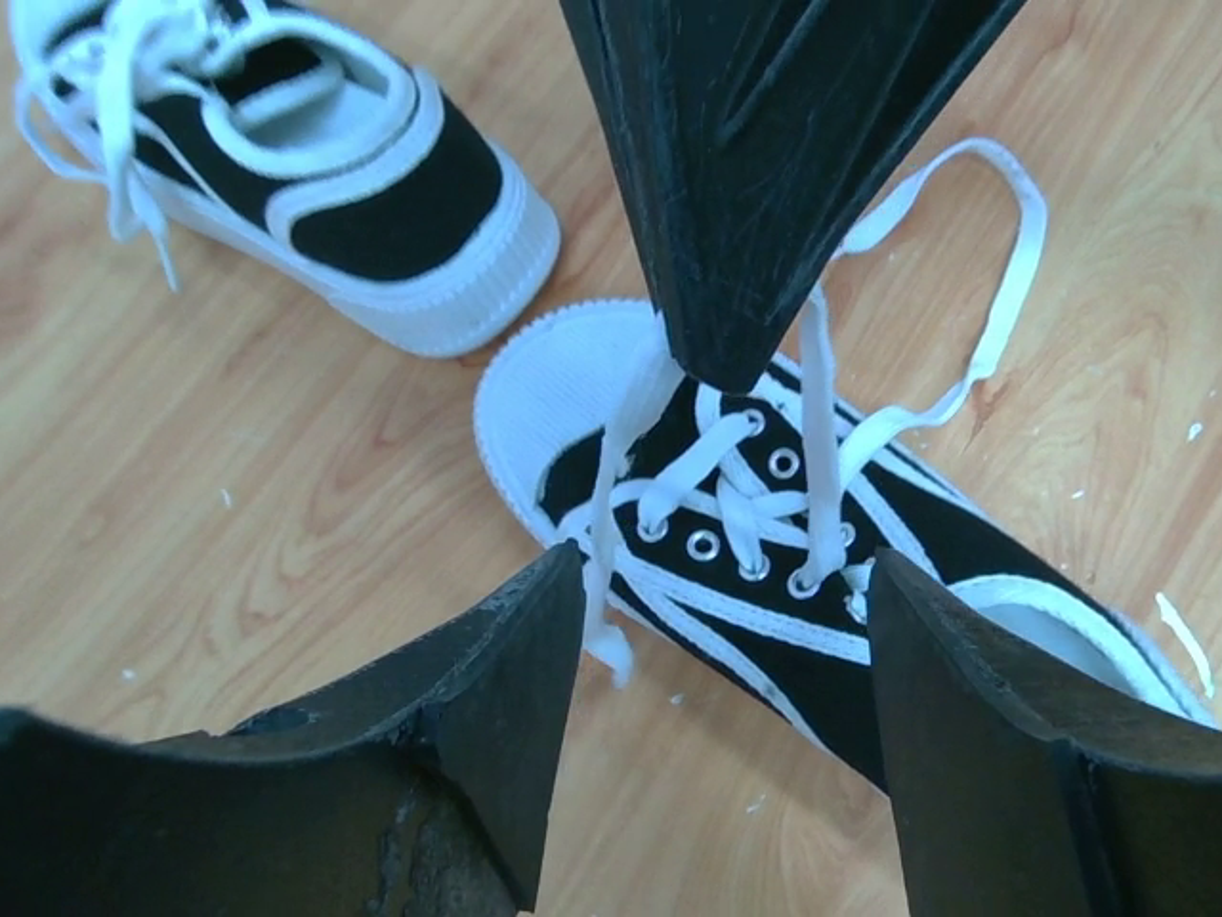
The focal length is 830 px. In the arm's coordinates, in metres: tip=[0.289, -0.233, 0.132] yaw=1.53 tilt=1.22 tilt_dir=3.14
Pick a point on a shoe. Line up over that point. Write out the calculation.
Shoe: at (191, 67)
Where the gripper would land: (749, 616)
Offset right in the picture: about -0.178 m
Offset up in the picture: about 0.172 m
Picture right, in the arm's axes = (cos(yaw), sin(yaw)) = (cos(1.53), sin(1.53)) = (0.041, 0.999)
Picture up, in the arm's axes = (-sin(yaw), cos(yaw)) = (-0.999, 0.041)
Move = offset right * picture right + offset up * picture up = -0.178 * (0.041, 0.999) + 0.172 * (-0.999, 0.041) = (-0.179, -0.171) m
New position = tip + move = (0.289, -0.233) + (-0.179, -0.171) = (0.110, -0.404) m
Length of the move = sqrt((-0.179)^2 + (-0.171)^2) = 0.248 m
Lined up before the move (within 0.02 m)? 0.248 >= 0.02, so no
